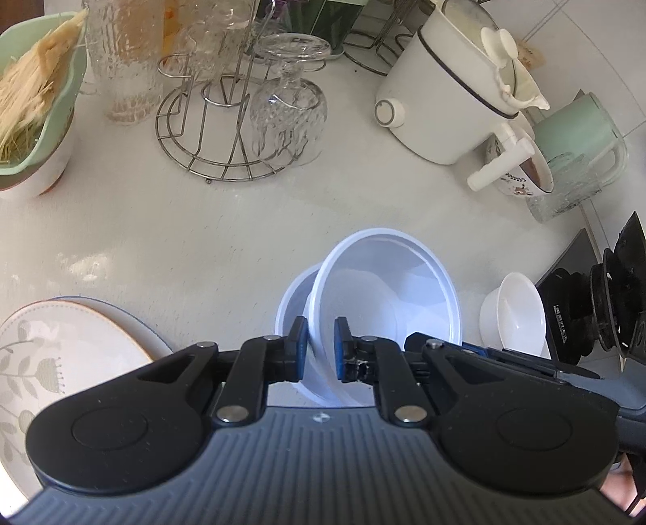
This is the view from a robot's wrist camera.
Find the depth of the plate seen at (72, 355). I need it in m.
~0.166 m
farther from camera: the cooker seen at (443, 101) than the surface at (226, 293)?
yes
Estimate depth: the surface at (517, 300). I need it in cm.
~34.5 cm
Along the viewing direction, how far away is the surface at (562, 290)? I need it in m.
~0.427 m
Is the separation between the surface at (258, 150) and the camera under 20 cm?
no
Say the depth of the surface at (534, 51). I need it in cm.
~57.0 cm
